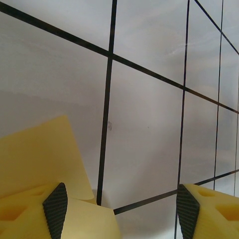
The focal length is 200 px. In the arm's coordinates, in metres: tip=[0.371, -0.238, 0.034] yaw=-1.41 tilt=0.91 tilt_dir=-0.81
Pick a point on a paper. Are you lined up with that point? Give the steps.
Paper: at (15, 159)
Spot straight below the gripper: (86, 180)
Error right in the image ≈ -0.038 m
Error up in the image ≈ 0.017 m
Image right, in the arm's axes = (cos(yaw), sin(yaw)) = (cos(-1.41), sin(-1.41)) = (0.160, -0.987)
Image up, in the arm's axes = (-sin(yaw), cos(yaw)) = (0.987, 0.160)
Move = error right × image right + error up × image up = -0.038 × (0.160, -0.987) + 0.017 × (0.987, 0.160) = (0.011, 0.040) m
Target = tip + move = (0.371, -0.238) + (0.011, 0.040) = (0.382, -0.198) m
Distance to move = √(0.011² + 0.040²) = 0.041 m
Lined up (within 0.02 m)? 0.041 ≥ 0.02, so no
